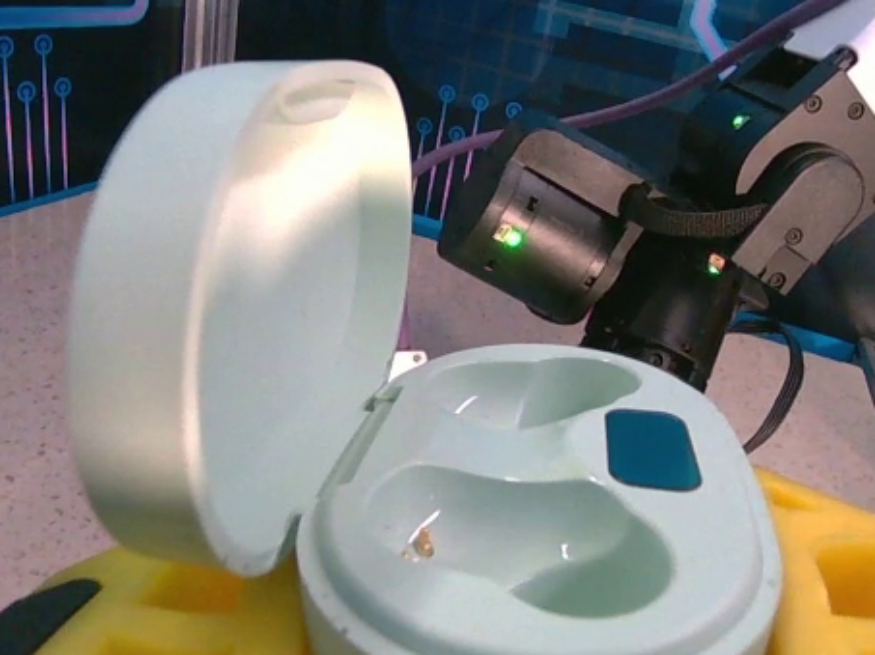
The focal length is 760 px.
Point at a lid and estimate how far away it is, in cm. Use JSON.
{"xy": [242, 288], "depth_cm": 6.4}
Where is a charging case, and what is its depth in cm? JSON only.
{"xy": [512, 520], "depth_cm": 6.3}
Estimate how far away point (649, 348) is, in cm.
29.8
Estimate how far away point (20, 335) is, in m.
0.459
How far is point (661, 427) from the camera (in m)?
0.077
